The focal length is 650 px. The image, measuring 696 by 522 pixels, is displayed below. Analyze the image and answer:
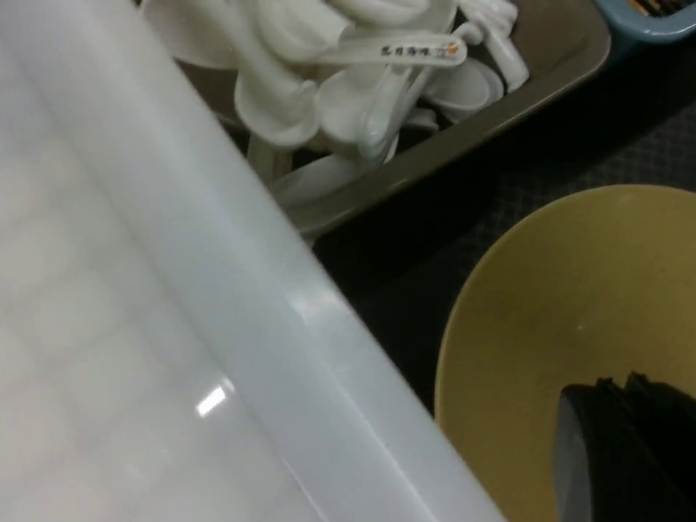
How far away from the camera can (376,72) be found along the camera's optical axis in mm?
349

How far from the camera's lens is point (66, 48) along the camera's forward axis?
0.255 m

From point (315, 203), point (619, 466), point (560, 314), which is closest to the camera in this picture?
point (619, 466)

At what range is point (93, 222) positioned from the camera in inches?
14.40

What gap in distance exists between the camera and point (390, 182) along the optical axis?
297 millimetres

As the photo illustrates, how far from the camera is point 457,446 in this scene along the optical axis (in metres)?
0.292

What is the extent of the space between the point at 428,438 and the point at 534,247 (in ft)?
0.488

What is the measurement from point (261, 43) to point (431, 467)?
8.93 inches

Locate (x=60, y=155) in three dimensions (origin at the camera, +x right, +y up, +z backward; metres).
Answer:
(-0.162, 0.060, -0.378)

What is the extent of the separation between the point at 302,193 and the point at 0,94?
20.8 centimetres

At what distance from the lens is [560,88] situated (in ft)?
1.098

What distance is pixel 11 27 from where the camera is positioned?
31.3 centimetres

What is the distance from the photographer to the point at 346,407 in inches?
8.26

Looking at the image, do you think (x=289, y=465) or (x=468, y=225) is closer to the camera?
(x=289, y=465)

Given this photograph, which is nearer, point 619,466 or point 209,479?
point 619,466

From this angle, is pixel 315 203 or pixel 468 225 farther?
pixel 468 225

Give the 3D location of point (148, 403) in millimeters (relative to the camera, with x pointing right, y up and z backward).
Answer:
(-101, -72, -335)

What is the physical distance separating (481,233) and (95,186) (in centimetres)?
22.5

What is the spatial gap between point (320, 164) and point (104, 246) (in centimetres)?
13.3

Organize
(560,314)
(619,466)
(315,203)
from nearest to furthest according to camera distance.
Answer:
1. (619,466)
2. (315,203)
3. (560,314)

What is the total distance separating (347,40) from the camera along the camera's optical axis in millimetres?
364

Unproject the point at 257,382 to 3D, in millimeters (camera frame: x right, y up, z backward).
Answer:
(-40, -54, -289)

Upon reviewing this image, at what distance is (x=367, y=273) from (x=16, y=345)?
18.6 cm
